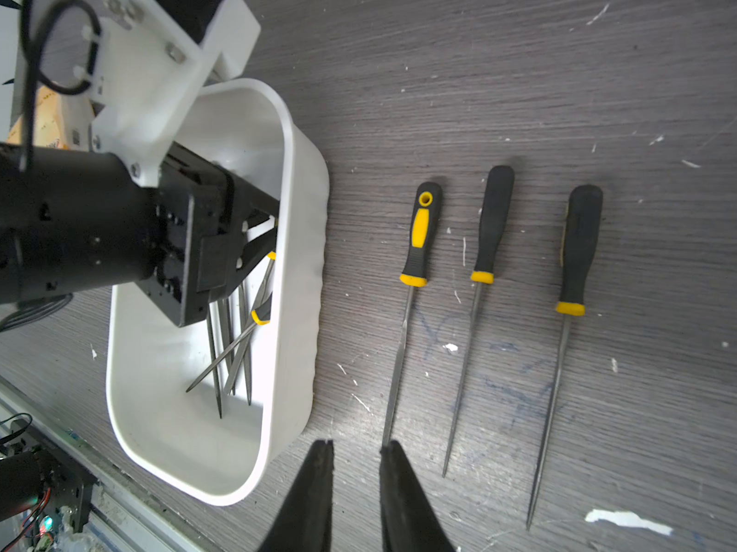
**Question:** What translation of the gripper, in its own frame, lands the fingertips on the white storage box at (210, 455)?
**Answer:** Looks like 0.114 meters left, 0.123 meters down and 0.086 meters forward.

